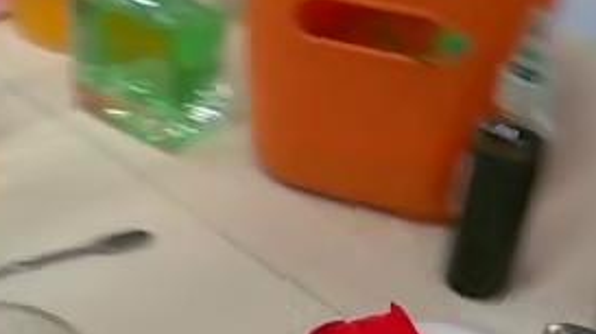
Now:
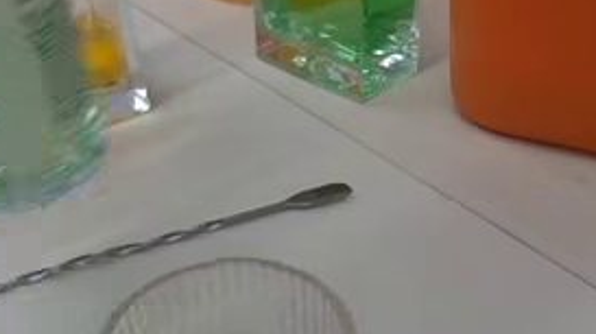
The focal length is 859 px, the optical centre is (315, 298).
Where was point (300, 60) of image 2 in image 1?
[114, 111]
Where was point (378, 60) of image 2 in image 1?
[188, 114]
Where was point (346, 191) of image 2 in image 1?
[146, 237]
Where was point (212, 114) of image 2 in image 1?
[26, 160]
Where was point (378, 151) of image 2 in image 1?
[180, 201]
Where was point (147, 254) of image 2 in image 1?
out of view
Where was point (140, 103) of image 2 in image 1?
out of view
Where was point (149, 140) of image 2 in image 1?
out of view
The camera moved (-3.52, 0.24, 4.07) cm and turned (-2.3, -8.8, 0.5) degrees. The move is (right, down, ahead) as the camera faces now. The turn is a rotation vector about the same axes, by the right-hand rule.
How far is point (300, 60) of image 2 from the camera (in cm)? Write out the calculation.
In image 1: (114, 111)
Lens distortion: small
Corrected for the turn = (114, 111) rotated by (2.3, 8.8, -0.5) degrees = (246, 81)
Parallax in x = 246 - 300 = -54 px
Pixels from centre = 246 - 315 = -69 px
Depth = (focal length × move right - pixels from centre × move ahead) / parallax = (859 × (-3.52) - (-69) × 4.07) / (-54) = (-3023.68 - (-280.83)) / (-54) = -2742.85 / (-54) = 50.8 cm
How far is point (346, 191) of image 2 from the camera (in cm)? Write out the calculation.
In image 1: (146, 237)
Lens distortion: small
Corrected for the turn = (146, 237) rotated by (2.3, 8.8, -0.5) degrees = (279, 204)
Parallax in x = 279 - 346 = -67 px
Pixels from centre = 279 - 315 = -36 px
Depth = (focal length × move right - pixels from centre × move ahead) / parallax = (859 × (-3.52) - (-36) × 4.07) / (-67) = (-3023.68 - (-146.52)) / (-67) = -2877.16 / (-67) = 42.9 cm
